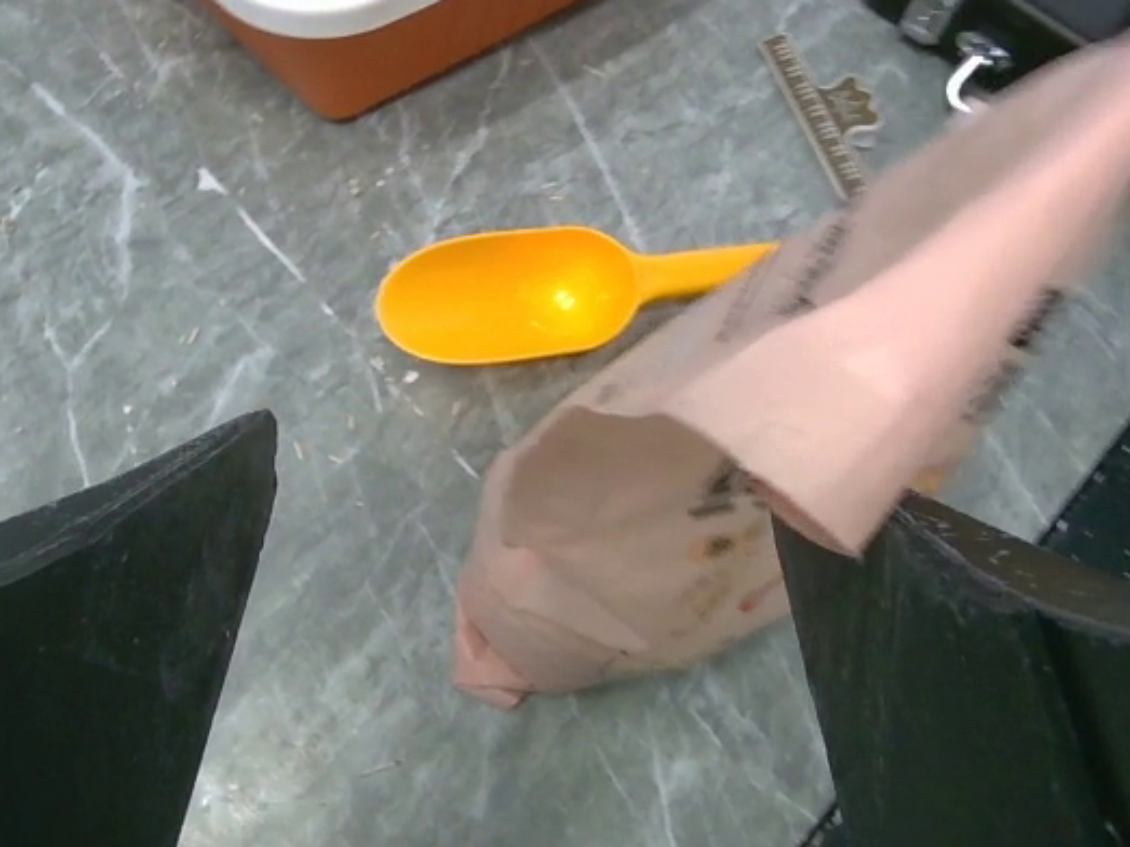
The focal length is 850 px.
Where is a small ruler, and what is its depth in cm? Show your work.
Pixel: (839, 115)
Opposite edges: (801, 123), (866, 88)
Span in the image = √((866 - 801)² + (123 - 88)²) = 74 px
Physical span ≈ 4.5 cm
Depth = focal length × physical span / span in the image = 850 × 4.5 / 74 = 51.7 cm
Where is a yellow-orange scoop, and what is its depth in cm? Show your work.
Pixel: (521, 294)
Opposite edges: (570, 228), (582, 351)
Span in the image = √((582 - 570)² + (351 - 228)²) = 124 px
Physical span ≈ 6.0 cm
Depth = focal length × physical span / span in the image = 850 × 6.0 / 124 = 41.1 cm
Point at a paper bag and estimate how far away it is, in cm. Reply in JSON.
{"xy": [839, 377], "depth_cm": 9.9}
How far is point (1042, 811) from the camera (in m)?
0.07
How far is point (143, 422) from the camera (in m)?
0.38
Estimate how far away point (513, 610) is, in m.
0.28
